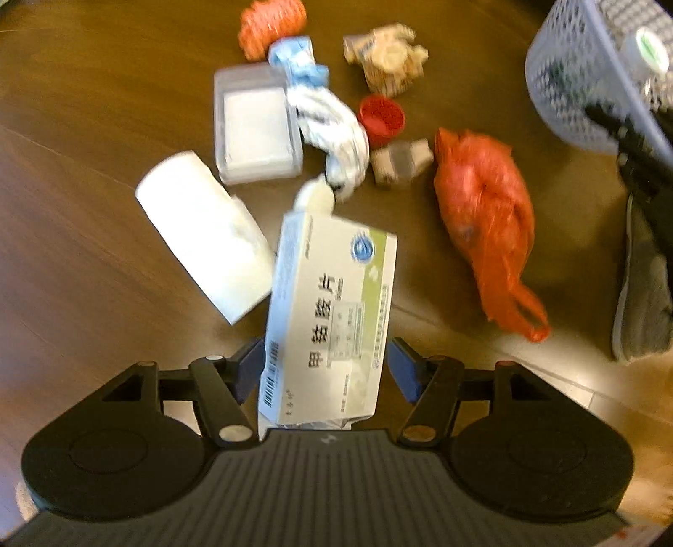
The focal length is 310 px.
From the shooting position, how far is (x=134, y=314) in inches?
6.68

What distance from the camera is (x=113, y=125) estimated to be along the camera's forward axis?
17.6 cm

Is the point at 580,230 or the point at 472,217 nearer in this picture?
the point at 472,217

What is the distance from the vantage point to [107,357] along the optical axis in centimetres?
16.2

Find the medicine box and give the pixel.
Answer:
(332, 311)

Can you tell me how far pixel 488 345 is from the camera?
214mm

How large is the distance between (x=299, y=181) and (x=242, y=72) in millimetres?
102

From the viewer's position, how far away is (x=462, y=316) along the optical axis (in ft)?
0.69

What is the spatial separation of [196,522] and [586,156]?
18.03 inches

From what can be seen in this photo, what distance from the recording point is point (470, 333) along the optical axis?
0.21m

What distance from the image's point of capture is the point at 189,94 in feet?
0.62

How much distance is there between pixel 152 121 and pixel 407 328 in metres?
0.23

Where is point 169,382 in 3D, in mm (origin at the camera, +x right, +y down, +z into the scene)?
(-49, 33, 81)

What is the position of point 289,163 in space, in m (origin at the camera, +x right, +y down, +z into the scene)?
(-0.028, -0.072, 0.194)

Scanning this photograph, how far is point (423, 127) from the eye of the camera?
0.22 m

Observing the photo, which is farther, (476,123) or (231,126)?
(476,123)

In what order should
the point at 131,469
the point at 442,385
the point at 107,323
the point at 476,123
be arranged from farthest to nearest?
the point at 476,123 → the point at 107,323 → the point at 442,385 → the point at 131,469

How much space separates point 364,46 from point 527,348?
278mm
